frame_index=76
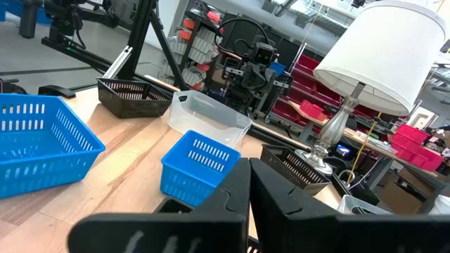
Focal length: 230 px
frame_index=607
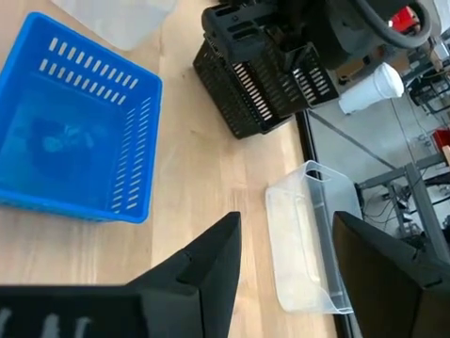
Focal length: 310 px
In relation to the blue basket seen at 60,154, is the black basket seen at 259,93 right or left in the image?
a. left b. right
b

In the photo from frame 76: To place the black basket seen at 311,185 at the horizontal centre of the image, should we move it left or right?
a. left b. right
a

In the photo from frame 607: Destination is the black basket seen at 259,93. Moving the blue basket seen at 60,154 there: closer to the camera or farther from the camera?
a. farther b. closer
a

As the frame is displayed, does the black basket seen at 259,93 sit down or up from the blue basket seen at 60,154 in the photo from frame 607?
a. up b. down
a

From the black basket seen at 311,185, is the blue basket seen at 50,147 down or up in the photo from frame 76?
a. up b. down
a

